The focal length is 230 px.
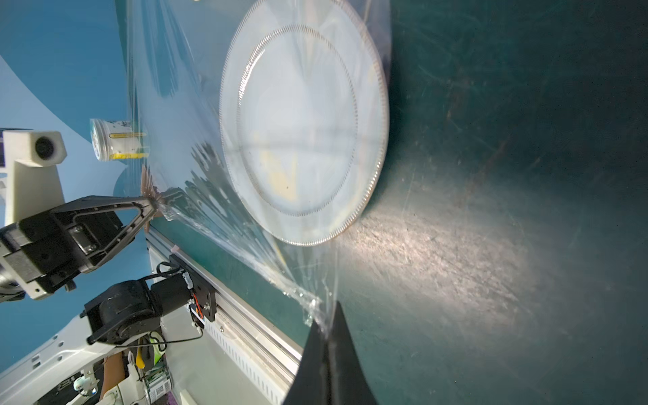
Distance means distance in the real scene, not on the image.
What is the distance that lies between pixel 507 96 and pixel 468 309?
0.133 metres

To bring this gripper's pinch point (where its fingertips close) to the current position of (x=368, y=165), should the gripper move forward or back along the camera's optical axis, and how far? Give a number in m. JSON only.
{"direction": "forward", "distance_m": 0.080}

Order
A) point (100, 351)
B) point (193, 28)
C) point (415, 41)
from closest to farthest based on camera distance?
point (415, 41) → point (193, 28) → point (100, 351)

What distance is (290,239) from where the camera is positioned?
0.248 metres

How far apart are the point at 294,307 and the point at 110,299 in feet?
1.162

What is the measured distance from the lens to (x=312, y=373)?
64mm

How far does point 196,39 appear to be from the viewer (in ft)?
1.078

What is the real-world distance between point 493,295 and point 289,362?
277 mm

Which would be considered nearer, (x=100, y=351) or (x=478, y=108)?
(x=478, y=108)

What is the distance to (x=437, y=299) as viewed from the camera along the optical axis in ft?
0.568

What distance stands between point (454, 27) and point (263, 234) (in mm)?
268

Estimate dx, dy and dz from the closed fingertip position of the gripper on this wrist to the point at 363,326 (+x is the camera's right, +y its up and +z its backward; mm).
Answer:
(35, -68, -127)

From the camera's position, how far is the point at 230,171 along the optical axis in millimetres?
301

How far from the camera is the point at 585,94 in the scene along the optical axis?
0.373ft

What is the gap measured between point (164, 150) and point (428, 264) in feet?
1.728

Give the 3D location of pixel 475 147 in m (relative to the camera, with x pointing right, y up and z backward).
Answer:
(0.097, 0.028, -0.144)

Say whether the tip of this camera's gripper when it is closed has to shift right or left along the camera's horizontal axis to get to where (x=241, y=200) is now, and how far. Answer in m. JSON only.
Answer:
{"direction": "left", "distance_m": 0.112}

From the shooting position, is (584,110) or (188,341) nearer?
(584,110)

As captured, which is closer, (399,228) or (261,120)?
(399,228)

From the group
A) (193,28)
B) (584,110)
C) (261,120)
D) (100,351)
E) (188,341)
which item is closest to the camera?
(584,110)

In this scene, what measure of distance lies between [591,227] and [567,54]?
0.085 m

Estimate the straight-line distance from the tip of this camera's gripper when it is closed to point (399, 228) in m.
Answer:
0.108

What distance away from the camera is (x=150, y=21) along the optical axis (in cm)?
41.9

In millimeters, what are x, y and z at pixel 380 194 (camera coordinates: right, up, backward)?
(48, 1, -188)

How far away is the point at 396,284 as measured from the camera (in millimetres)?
192

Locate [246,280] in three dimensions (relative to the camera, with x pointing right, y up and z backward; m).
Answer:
(-0.117, -0.122, -0.348)

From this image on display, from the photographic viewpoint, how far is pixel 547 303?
5.30 inches
